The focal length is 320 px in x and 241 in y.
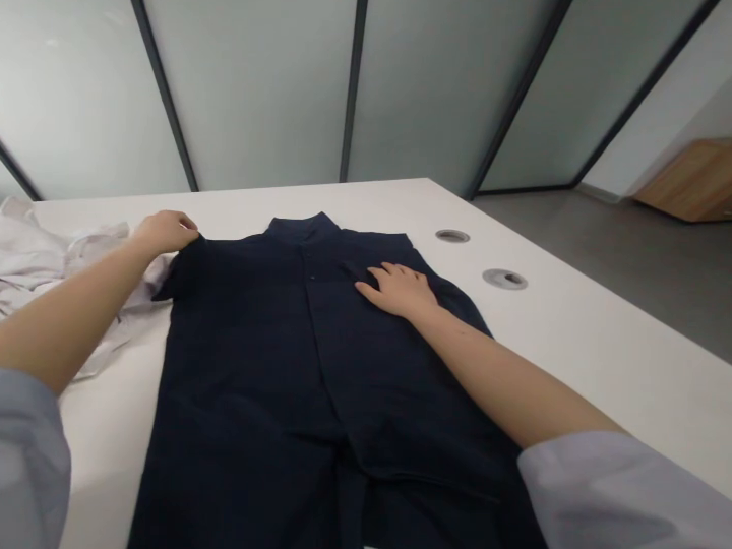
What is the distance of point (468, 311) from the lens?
537 mm

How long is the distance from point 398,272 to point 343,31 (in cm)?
173.1

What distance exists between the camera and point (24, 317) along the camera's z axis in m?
0.190

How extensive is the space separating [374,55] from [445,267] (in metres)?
1.707

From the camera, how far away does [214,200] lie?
783 millimetres

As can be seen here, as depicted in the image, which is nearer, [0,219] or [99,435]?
[99,435]

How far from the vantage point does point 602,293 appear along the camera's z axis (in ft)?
2.076

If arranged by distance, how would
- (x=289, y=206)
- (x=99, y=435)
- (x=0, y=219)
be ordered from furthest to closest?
1. (x=289, y=206)
2. (x=0, y=219)
3. (x=99, y=435)

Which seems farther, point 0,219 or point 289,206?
point 289,206

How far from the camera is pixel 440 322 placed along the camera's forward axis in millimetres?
460

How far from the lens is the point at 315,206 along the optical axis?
78.0 cm

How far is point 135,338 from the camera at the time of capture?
0.401 meters

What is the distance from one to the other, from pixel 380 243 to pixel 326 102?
1.553 metres

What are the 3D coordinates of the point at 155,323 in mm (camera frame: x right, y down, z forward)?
(-316, 103, 428)

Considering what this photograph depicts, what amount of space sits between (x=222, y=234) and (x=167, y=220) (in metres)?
0.279

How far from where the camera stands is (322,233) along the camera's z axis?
0.670m

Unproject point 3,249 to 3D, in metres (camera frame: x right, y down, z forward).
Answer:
(-0.527, -0.046, 0.348)

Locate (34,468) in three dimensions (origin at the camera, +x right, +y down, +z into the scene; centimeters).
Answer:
(-19.8, 15.8, 16.0)

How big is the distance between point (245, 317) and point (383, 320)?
0.204 m

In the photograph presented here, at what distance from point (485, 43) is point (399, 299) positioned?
200.9cm

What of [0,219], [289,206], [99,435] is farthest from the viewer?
[289,206]

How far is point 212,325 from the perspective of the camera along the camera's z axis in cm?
43.6
